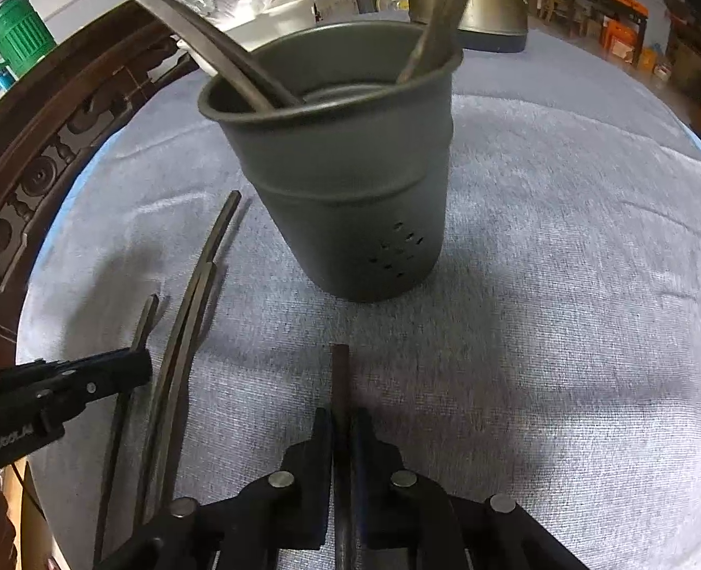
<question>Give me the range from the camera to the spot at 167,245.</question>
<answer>approx. 19.4 centimeters</answer>
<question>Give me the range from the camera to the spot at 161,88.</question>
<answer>approx. 41.6 centimeters</answer>
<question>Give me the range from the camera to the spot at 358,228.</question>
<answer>approx. 10.1 centimeters</answer>
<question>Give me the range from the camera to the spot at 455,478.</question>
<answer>approx. 10.4 centimeters</answer>
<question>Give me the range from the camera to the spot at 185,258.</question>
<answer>approx. 18.3 centimeters</answer>
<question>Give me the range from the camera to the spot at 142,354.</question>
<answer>approx. 14.0 centimeters</answer>
